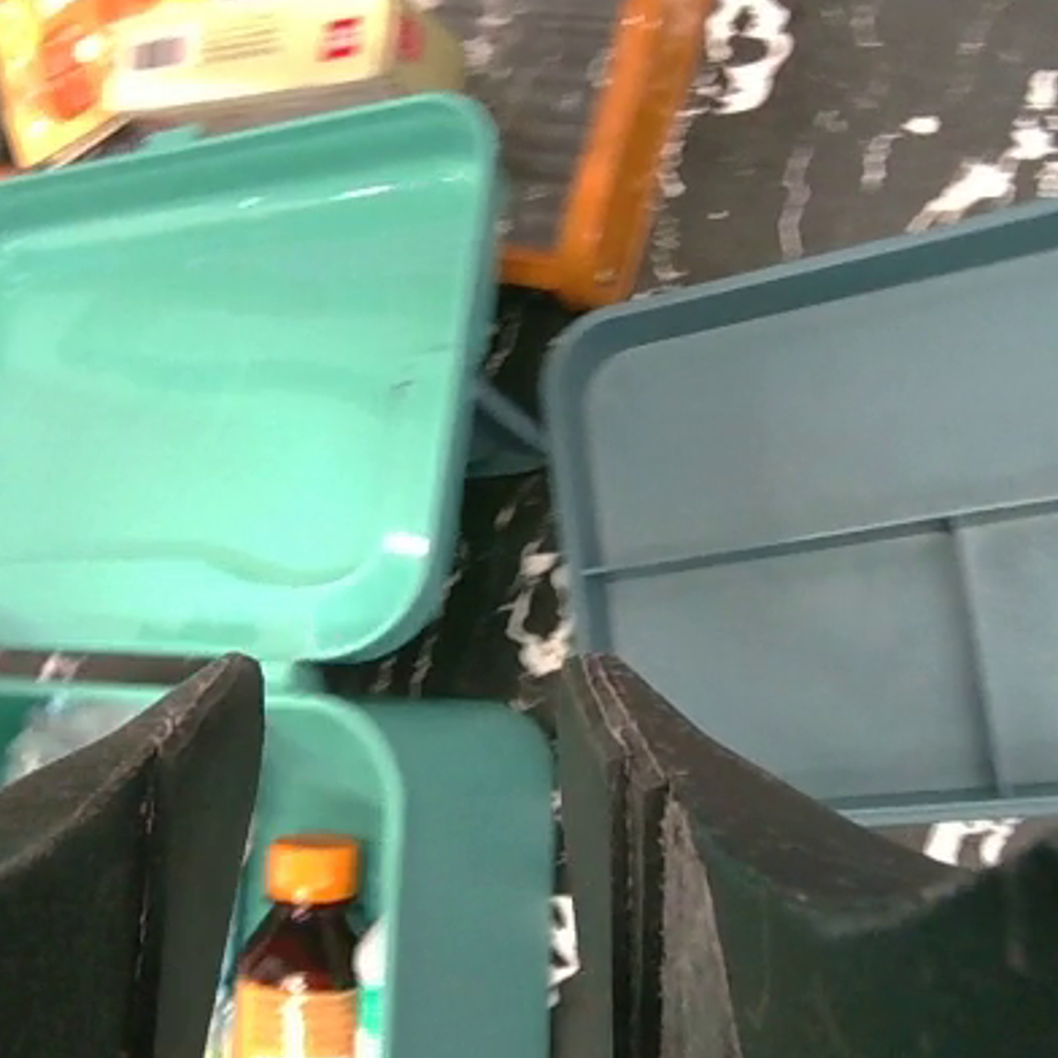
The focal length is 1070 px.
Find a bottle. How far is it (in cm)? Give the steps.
Location: (292, 1040)
Endpoints: (236, 1007), (355, 1014)
Apparent size = sqrt((355 - 236)^2 + (1014 - 1007)^2) = 119 px
Actual size: about 3.6 cm
Depth = focal length * actual size / apparent size = 1070 * 3.6 / 119 = 32.4 cm
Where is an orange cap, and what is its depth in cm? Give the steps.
Location: (311, 867)
Endpoints: (268, 869), (357, 869)
Apparent size = 357 - 268 = 89 px
Actual size: about 2.8 cm
Depth = focal length * actual size / apparent size = 1070 * 2.8 / 89 = 33.7 cm
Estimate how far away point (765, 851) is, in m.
0.077
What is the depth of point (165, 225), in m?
0.339
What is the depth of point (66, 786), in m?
0.094
